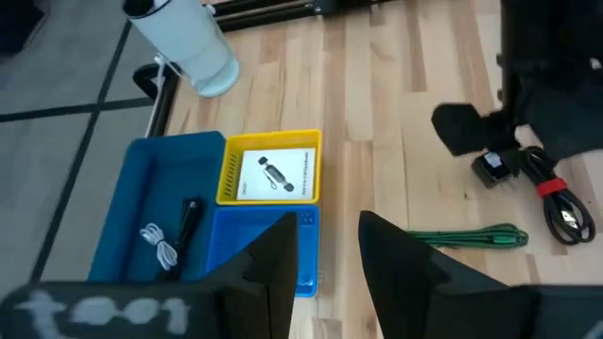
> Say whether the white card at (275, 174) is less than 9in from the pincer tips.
no
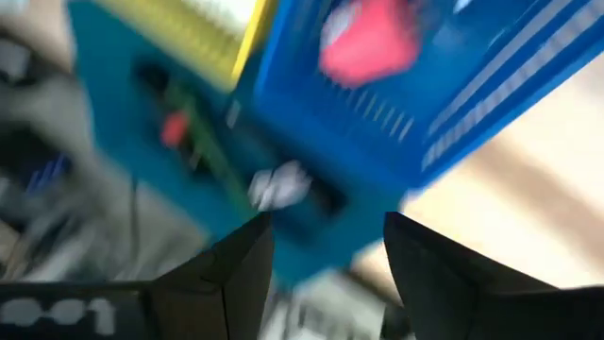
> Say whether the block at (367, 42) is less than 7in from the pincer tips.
yes
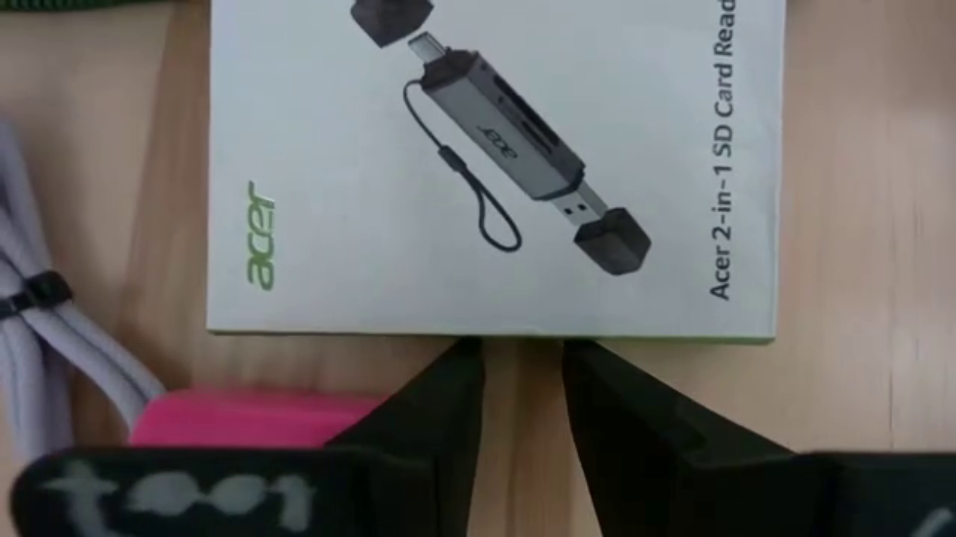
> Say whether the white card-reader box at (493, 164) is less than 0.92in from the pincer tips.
no
